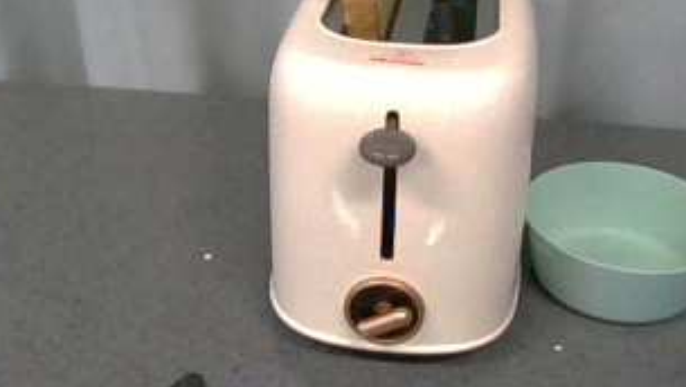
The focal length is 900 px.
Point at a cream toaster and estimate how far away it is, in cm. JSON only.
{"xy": [401, 136], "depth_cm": 36.4}
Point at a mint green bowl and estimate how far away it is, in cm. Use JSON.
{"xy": [630, 241], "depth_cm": 56.7}
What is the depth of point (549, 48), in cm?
70.6
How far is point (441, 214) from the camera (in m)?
0.408
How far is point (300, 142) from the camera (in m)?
0.397
